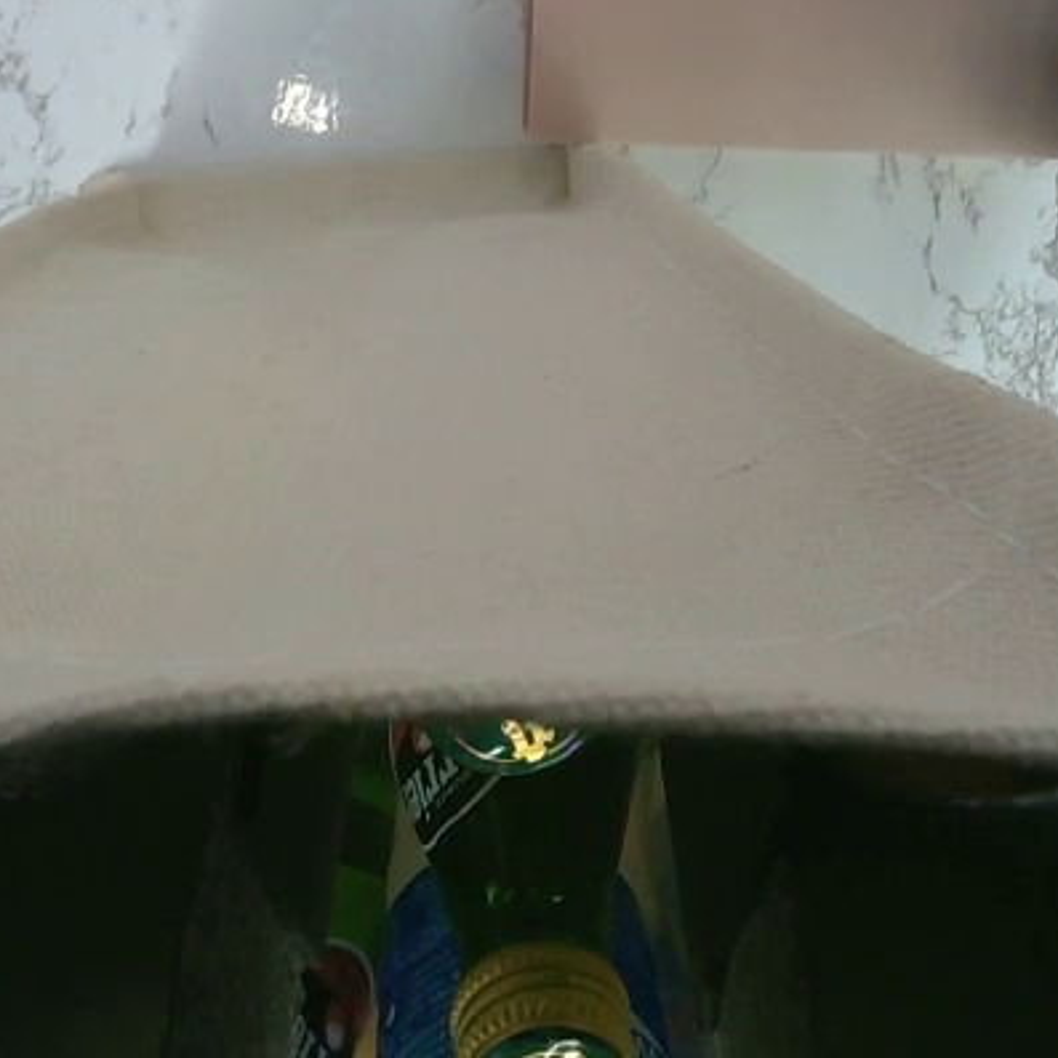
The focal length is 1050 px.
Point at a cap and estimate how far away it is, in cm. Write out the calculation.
Position in the image: (534, 998)
Opposite edges: (457, 1000), (627, 1000)
Size in pixels = 627 - 457 = 170 px
Real size ≈ 2.7 cm
Distance = focal length × real size / size in pixels = 1050 × 2.7 / 170 = 16.7 cm
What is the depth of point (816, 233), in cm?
30.2
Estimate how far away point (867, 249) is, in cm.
30.5
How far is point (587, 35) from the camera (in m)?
0.256
